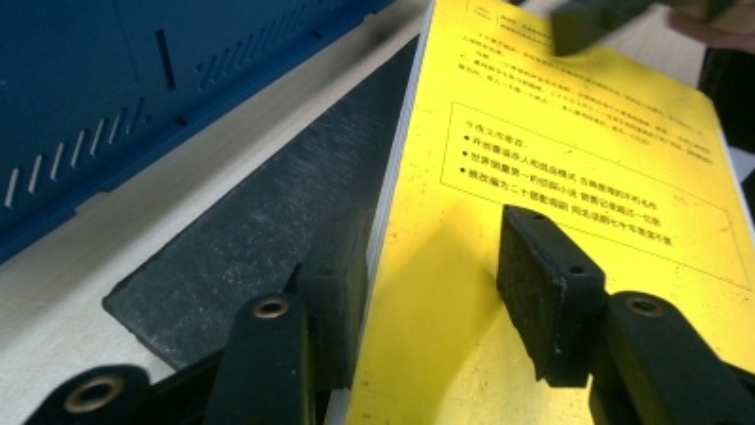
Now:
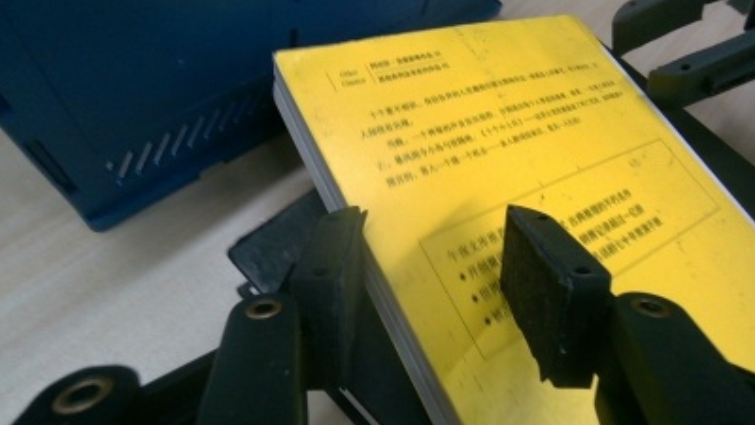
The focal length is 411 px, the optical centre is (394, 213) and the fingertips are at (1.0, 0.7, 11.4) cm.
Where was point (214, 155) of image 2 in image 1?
[91, 185]
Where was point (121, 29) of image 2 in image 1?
out of view
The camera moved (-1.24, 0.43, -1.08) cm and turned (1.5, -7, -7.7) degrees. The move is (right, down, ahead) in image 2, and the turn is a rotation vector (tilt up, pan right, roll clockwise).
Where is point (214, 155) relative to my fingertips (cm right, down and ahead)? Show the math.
Match in image 1: (91, 185)
Lens distortion: small
Corrected for the turn = (91, 185) rotated by (-1.5, 7, 7.7) degrees = (168, 163)
Shift in x = 168 − 214 = -46 px
Pixels from centre = 168 − 394 = -226 px
Depth = (focal length × move right − pixels from centre × move ahead) / shift = (411 × (-1.24) − (-226) × (-1.08)) / (-46) = (-509.64 − 244.08) / (-46) = -753.72 / (-46) = 16.4 cm
Right of the camera = (x − centre x) × depth / focal length = (214 − 394) × 16.4 / 411 = -7.2 cm
Down from the camera = (y − centre y) × depth / focal length = (155 − 213) × 16.4 / 411 = -2.3 cm
From the fingertips = (right, down, depth) − fingertips = (-7.2, -2.3, 16.4) − (1.0, 0.7, 11.4) = (-8.2, -3.0, 5.0) cm
Between the fingers? no
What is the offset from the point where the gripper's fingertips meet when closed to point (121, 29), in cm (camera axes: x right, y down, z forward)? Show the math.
Match in image 1: out of view, so can't triangulate
Depth ≈ 9.7 cm
Right of the camera = (x − centre x) × depth / focal length = (121 − 394) × 9.7 / 411 = -6.4 cm
Down from the camera = (y − centre y) × depth / focal length = (29 − 213) × 9.7 / 411 = -4.3 cm
From the fingertips = (right, down, depth) − fingertips = (-6.4, -4.3, 9.7) − (1.0, 0.7, 11.4) = (-7.4, -5.0, -1.7) cm
Between the fingers? no
